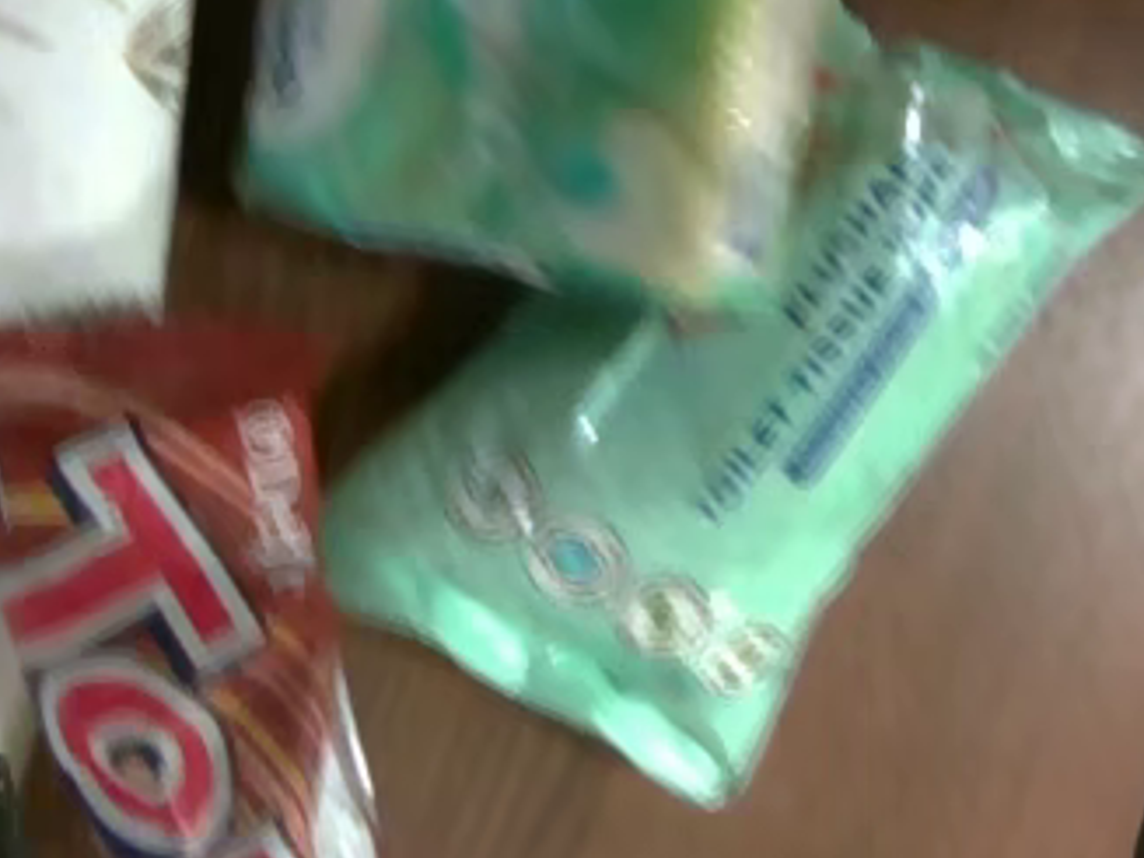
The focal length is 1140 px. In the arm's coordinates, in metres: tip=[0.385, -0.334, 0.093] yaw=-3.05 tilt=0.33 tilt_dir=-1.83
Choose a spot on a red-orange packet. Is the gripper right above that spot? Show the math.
Red-orange packet: at (120, 425)
Going straight down, the gripper lands at: (518, 589)
Error right in the picture ≈ -0.051 m
Error up in the picture ≈ 0.026 m
Picture right, in the arm's axes = (cos(yaw), sin(yaw)) = (cos(-3.05), sin(-3.05)) = (-0.996, -0.091)
Picture up, in the arm's axes = (-sin(yaw), cos(yaw)) = (0.091, -0.996)
Move = error right · picture right + error up · picture up = -0.051 · (-0.996, -0.091) + 0.026 · (0.091, -0.996) = (0.053, -0.021) m
New position = tip + move = (0.385, -0.334) + (0.053, -0.021) = (0.438, -0.355) m
Distance to move = √(0.053² + (-0.021)²) = 0.057 m
Lined up (within 0.02 m)? 0.057 ≥ 0.02, so no
